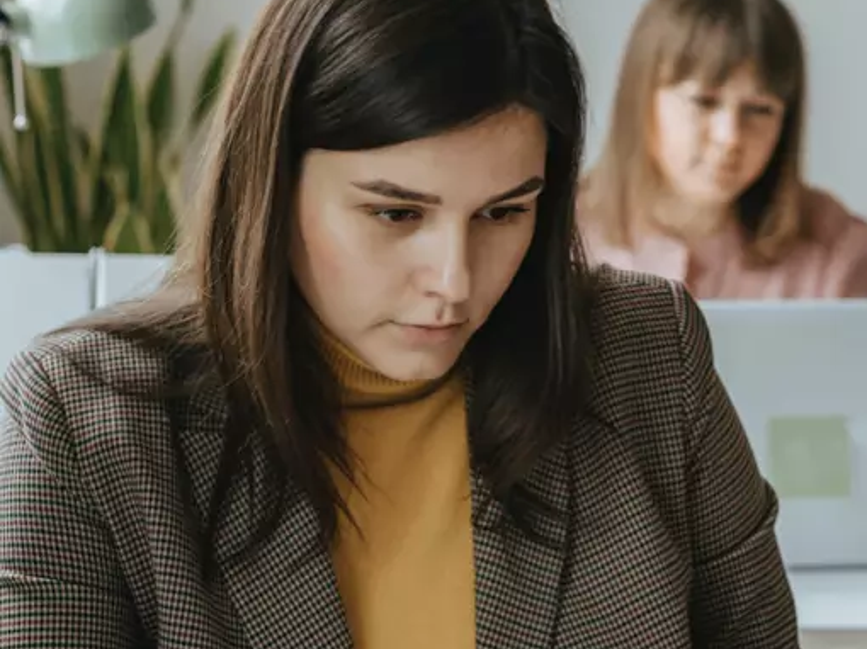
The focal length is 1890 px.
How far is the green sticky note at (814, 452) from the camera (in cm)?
218.4
